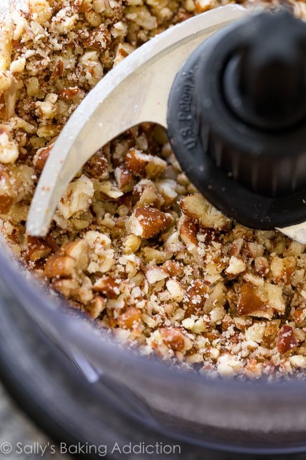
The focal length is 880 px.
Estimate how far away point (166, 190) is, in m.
0.250
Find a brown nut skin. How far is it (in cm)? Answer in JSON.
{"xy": [286, 339], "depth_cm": 23.2}
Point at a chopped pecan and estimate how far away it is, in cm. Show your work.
Position in the image: (203, 212)
Edge pixels: (181, 199), (228, 227)
Span in the image = sqrt((228 - 181)**2 + (227 - 199)**2) = 55 px
Actual span ~ 1.5 cm
Depth = focal length * actual span / span in the image = 880 * 1.5 / 55 = 24.0 cm
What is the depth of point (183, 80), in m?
0.225
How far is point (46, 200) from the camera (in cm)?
22.0
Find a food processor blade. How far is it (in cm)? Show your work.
Position in the image: (122, 106)
Edge pixels: (27, 229), (228, 5)
Span in the image = sqrt((228 - 27)**2 + (229 - 5)**2) = 301 px
Actual span ~ 7.8 cm
Depth = focal length * actual span / span in the image = 880 * 7.8 / 301 = 22.8 cm
